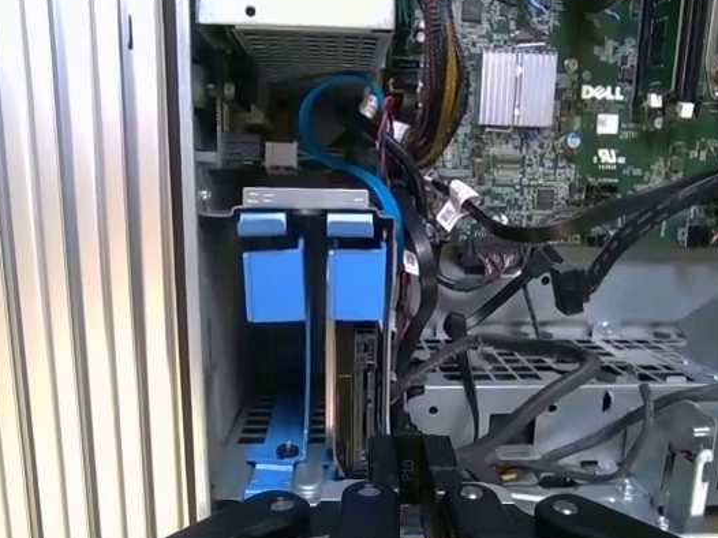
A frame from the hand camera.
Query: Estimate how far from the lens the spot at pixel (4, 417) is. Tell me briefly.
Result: I'd estimate 35.2cm.
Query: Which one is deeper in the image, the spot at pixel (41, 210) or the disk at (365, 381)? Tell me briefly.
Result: The more distant is the spot at pixel (41, 210).
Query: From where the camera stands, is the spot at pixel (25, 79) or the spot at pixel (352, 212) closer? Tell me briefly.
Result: Closer: the spot at pixel (352, 212)
